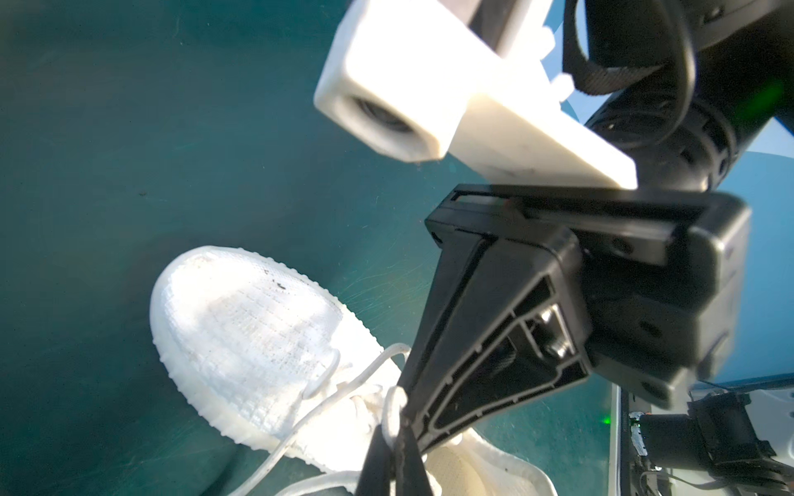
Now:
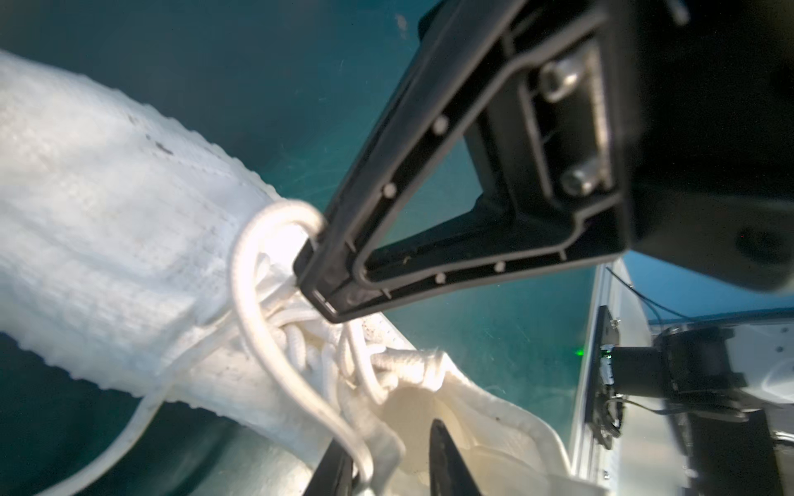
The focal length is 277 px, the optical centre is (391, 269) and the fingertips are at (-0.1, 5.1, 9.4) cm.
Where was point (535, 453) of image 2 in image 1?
[535, 493]
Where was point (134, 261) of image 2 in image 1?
[262, 356]
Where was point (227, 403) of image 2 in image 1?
[316, 453]
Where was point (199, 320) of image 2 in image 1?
[304, 395]
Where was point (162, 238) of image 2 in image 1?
[277, 341]
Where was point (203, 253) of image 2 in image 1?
[298, 349]
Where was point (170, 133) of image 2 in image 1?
[283, 275]
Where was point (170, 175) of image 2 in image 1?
[285, 302]
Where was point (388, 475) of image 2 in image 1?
out of view
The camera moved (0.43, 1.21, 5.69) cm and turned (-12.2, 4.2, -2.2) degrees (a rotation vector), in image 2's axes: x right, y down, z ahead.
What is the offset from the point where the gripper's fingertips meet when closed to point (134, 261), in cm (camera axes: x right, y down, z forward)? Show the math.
Same point in image 1: (262, 356)
Lens distortion: small
With the camera's turn undone = (262, 356) rotated by (12.2, -4.2, 2.2) degrees = (240, 291)
Shift in x = 240 − 134 = 106 px
Pixels from centre = 240 − 391 = -151 px
Depth = (focal length × move right − pixels from centre × move ahead) ÷ shift = (277 × 0.43 − (-151) × 5.69) ÷ 106 = (119.11 − (-859.19)) ÷ 106 = 978.3 ÷ 106 = 9.2 cm
Right of the camera = (x − centre x) × depth ÷ focal length = (134 − 391) × 9.2 ÷ 277 = -8.5 cm
Down from the camera = (y − centre y) × depth ÷ focal length = (261 − 269) × 9.2 ÷ 277 = -0.3 cm
From the fingertips = (right, down, depth) − fingertips = (-8.5, -0.3, 9.2) − (-0.1, 5.1, 9.4) = (-8.4, -5.4, -0.2) cm
Between the fingers? no
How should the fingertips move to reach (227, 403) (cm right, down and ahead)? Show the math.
Same point in image 1: (316, 453)
Lens distortion: small
With the camera's turn undone = (316, 453) rotated by (12.2, -4.2, 2.2) degrees = (298, 377)
Shift in x = 298 − 227 = 71 px
Pixels from centre = 298 − 391 = -93 px
Depth = (focal length × move right − pixels from centre × move ahead) ÷ shift = (277 × 0.43 − (-93) × 5.69) ÷ 71 = (119.11 − (-529.17)) ÷ 71 = 648.28 ÷ 71 = 9.1 cm
Right of the camera ≈ -5.4 cm
Down from the camera ≈ 4.1 cm
From the fingertips = (right, down, depth) − fingertips = (-5.4, 4.1, 9.1) − (-0.1, 5.1, 9.4) = (-5.3, -1.0, -0.3) cm
Between the fingers? no
